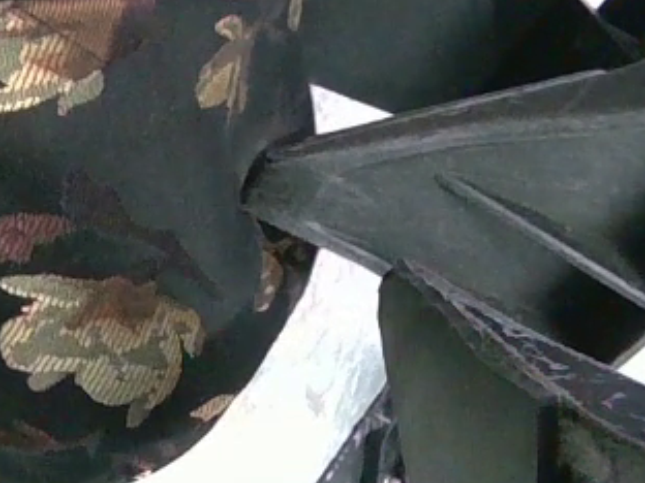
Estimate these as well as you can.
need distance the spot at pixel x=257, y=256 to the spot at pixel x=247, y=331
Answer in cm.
1.4 cm.

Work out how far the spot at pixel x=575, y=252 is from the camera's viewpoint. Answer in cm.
17.7 cm.

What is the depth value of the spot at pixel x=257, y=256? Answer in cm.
16.7 cm.

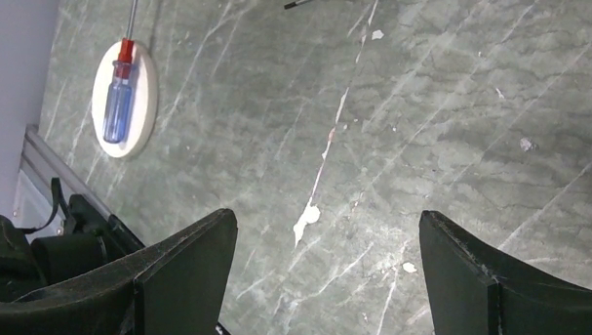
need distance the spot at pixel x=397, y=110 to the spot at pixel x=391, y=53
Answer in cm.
3.6 cm.

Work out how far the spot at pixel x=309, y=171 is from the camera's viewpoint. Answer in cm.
29.5 cm.

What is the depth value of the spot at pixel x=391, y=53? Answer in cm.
25.2 cm.

